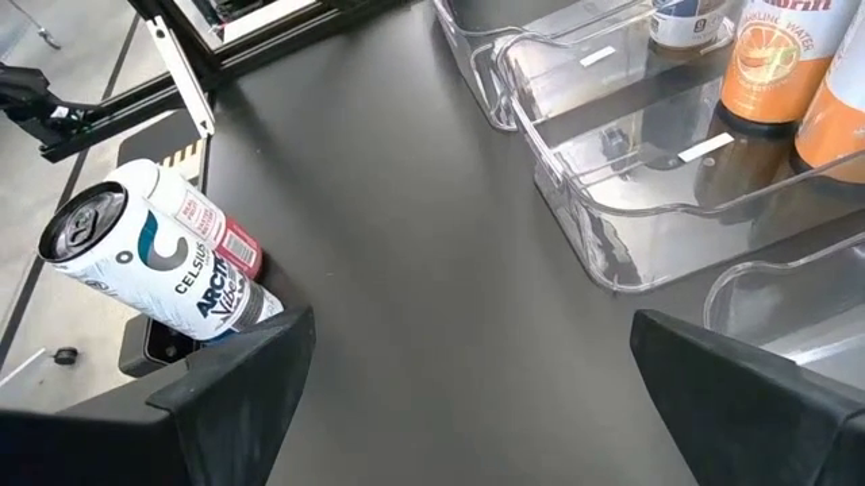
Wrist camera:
lateral move to align with the white can located at (152, 181) - Left 203 millimetres.
closest to end effector among the orange can located at (791, 29) and the silver-and-white soda can located at (112, 243) - The silver-and-white soda can.
forward gripper travel left to the white can located at (152, 181) - 198 millimetres.
